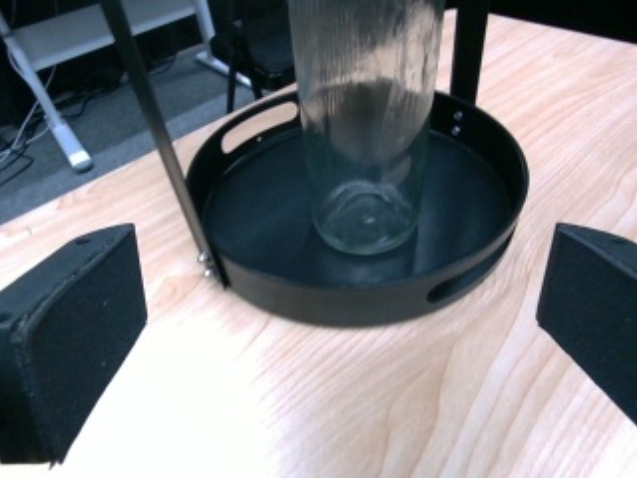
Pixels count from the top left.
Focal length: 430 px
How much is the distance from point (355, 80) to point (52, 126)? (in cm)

Roughly 184.3 cm.

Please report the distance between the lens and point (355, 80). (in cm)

Roughly 23.0 cm.

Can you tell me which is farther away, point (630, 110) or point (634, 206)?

Point (630, 110).

